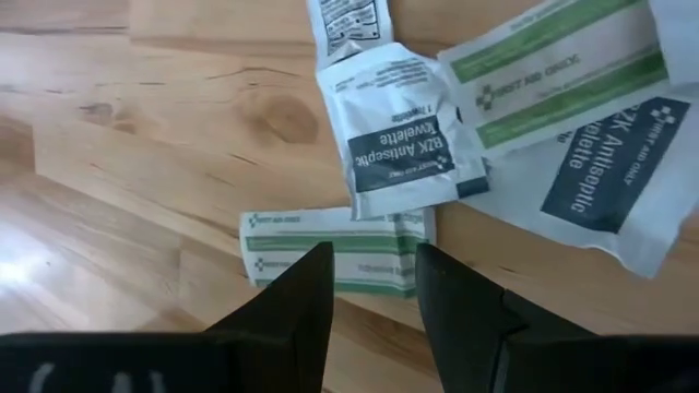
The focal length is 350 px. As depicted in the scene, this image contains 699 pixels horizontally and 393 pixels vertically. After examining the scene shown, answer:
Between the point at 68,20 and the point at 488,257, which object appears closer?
the point at 488,257

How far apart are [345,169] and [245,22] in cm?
7.5

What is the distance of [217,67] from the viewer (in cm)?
15.5

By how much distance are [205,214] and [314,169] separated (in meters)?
0.07

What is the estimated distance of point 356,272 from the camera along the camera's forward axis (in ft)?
0.45

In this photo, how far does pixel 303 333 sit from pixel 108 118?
7.94 inches

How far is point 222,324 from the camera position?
0.197 ft

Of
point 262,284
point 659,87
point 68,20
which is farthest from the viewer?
point 68,20

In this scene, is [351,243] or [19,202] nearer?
[351,243]

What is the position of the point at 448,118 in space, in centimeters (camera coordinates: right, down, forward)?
(3.0, -2.5, 10.9)

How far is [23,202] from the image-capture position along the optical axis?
0.27 meters

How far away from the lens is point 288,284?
0.07 metres

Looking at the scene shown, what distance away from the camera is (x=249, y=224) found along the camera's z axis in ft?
0.53

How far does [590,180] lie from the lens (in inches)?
3.75

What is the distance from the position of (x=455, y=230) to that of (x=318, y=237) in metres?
0.06

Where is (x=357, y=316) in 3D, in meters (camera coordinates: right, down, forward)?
(0.002, 0.047, 0.141)

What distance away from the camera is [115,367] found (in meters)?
0.03

